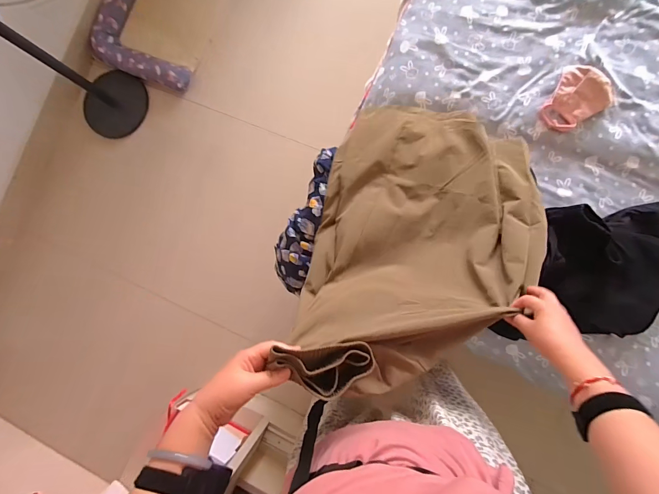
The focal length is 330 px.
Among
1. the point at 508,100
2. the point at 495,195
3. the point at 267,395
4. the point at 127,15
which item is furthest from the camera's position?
the point at 127,15

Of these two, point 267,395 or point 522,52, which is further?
point 267,395

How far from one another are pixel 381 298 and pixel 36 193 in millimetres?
1499

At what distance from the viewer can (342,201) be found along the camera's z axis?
752 millimetres

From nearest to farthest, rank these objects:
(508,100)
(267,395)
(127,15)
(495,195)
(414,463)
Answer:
(414,463) < (495,195) < (508,100) < (267,395) < (127,15)

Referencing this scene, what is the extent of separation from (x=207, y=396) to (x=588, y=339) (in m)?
0.785

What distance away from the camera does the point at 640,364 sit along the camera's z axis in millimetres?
726

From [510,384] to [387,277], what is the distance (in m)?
0.930

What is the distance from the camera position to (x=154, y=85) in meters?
1.322

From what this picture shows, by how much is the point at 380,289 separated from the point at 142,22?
1.536 meters

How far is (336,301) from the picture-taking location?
0.611 m

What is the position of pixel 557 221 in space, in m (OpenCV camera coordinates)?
(0.468, -0.052, 0.686)

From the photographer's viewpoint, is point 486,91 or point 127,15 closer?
point 486,91

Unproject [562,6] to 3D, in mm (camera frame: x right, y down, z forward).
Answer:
(538, -553, 770)

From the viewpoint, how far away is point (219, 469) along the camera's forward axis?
408 millimetres

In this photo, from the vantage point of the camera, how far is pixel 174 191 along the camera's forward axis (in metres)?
1.534

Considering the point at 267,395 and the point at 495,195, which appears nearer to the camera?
the point at 495,195

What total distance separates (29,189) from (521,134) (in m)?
1.713

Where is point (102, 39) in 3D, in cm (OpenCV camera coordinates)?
(-90.6, -83.2, 133.9)

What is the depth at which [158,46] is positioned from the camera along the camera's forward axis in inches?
54.41

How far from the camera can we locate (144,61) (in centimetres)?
131.2

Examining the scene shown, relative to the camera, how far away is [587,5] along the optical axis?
0.756 m

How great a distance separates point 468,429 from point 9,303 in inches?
71.84
